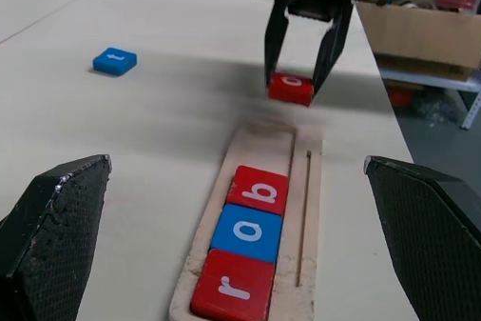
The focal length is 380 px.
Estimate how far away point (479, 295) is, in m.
0.062
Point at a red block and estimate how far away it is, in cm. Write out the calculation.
Position in the image: (233, 291)
Edges: (199, 281), (269, 299)
Apparent size = sqrt((269 - 199)^2 + (299 - 281)^2) = 72 px
Real size ≈ 3.1 cm
Distance = focal length * real size / apparent size = 380 * 3.1 / 72 = 16.4 cm
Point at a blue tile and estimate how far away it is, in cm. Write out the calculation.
Position in the image: (247, 232)
Edges: (218, 225), (279, 240)
Apparent size = sqrt((279 - 218)^2 + (240 - 225)^2) = 63 px
Real size ≈ 3.1 cm
Distance = focal length * real size / apparent size = 380 * 3.1 / 63 = 18.7 cm
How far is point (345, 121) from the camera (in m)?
0.297
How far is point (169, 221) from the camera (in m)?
0.204
